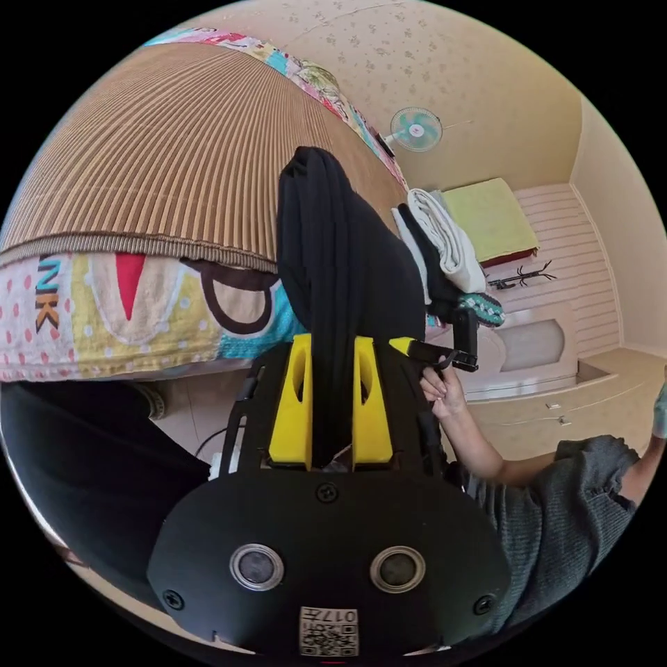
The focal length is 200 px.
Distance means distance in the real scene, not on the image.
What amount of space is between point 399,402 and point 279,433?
51 mm

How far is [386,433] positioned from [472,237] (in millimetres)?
2247

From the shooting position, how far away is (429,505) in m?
0.041

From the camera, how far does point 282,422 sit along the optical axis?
2.79 inches

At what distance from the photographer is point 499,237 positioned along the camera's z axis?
1.369 meters

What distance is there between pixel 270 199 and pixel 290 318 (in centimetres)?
14.2

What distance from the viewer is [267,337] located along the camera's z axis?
0.195 metres

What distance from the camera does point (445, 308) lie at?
642mm

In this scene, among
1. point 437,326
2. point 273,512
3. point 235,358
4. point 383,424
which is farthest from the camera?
point 437,326

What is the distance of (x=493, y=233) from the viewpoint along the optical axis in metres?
1.396

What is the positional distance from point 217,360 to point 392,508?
0.632ft

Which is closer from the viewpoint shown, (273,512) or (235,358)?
(273,512)

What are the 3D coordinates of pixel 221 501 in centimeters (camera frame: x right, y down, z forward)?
(-3.4, 4.8, 4.0)

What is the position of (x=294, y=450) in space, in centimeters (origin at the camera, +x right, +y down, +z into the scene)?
(-1.5, 3.9, 6.2)

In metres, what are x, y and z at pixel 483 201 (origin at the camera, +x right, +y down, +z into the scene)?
(1.536, -1.449, 1.377)

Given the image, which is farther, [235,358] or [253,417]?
[235,358]

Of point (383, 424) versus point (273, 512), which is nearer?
point (273, 512)

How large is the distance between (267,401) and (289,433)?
18mm

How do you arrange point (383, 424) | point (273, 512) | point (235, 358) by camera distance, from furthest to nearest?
point (235, 358) > point (383, 424) > point (273, 512)

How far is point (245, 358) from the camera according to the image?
0.197 m

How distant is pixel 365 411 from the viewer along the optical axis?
76 mm

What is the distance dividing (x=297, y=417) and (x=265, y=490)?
0.104 ft

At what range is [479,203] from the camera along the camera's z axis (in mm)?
1408
